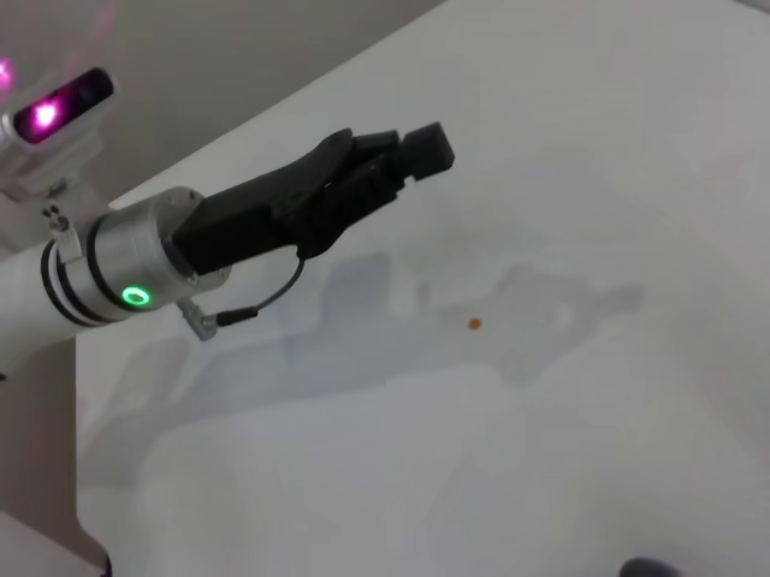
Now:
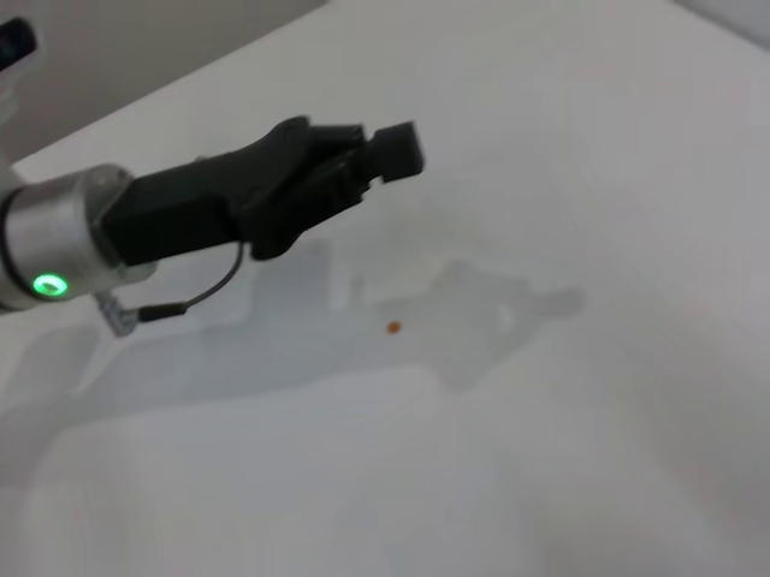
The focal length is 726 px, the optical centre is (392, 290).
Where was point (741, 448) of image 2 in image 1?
out of view
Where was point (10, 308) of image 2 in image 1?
[107, 320]
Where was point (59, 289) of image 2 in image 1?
[144, 299]
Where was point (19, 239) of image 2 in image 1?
[107, 258]
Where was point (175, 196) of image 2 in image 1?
[234, 210]
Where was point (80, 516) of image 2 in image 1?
[175, 511]
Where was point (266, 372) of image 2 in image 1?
[338, 375]
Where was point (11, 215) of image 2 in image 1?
[98, 238]
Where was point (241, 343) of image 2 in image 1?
[316, 349]
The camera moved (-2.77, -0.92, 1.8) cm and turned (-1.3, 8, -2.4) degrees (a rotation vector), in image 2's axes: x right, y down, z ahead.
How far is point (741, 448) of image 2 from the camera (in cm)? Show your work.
Same point in image 1: out of view, so can't triangulate
Depth by eye ~ 37.6 cm
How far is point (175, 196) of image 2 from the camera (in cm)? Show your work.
Same point in image 1: (234, 210)
Lens distortion: small
Corrected for the turn = (234, 210) rotated by (1.3, -8, 2.4) degrees = (127, 181)
Disparity in x = 127 - 175 = -48 px
Pixels from centre = 127 - 392 = -265 px
Depth = (focal length * move right - pixels from centre * move ahead) / disparity = (726 * (-2.77) - (-265) * 1.8) / (-48) = (-2011.02 - (-477)) / (-48) = -1534.02 / (-48) = 32.0 cm
